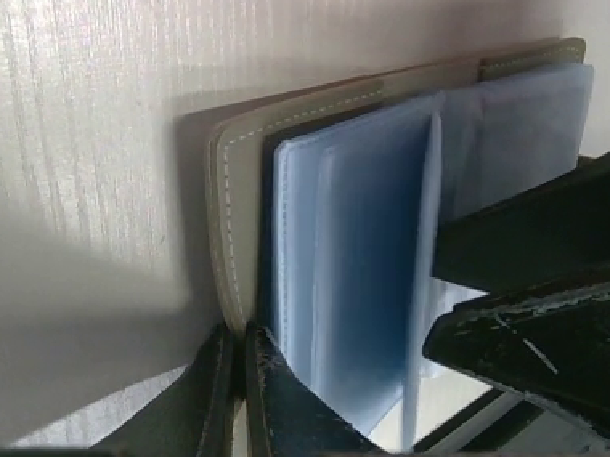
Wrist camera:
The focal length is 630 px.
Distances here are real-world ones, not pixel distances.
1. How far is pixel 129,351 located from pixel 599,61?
Around 8.2 inches
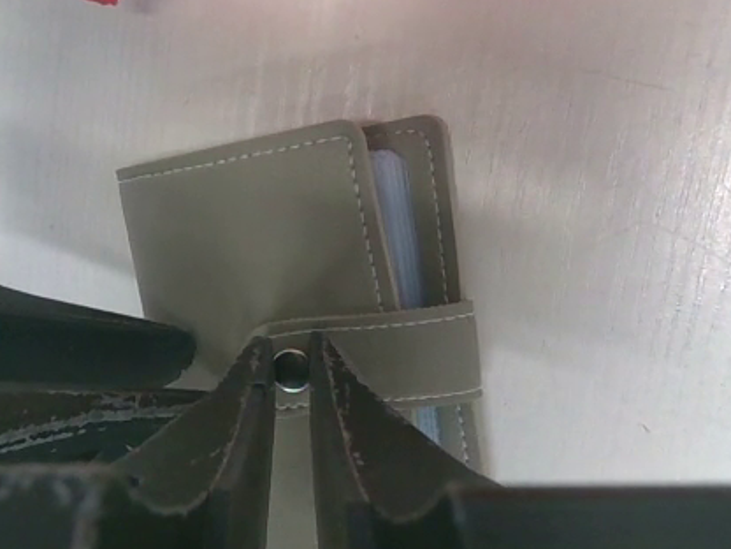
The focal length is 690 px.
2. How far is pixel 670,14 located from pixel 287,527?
Around 5.5 inches
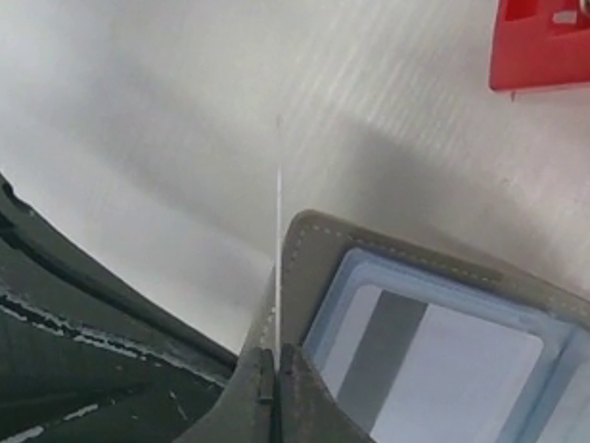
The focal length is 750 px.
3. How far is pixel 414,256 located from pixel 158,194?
Around 3.7 inches
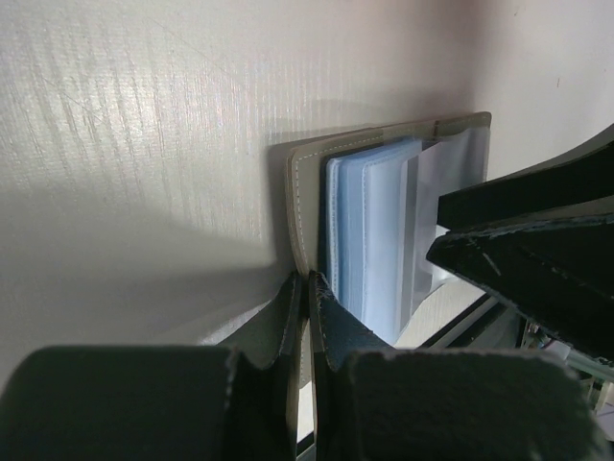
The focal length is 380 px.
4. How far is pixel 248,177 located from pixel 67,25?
Around 2.4 inches
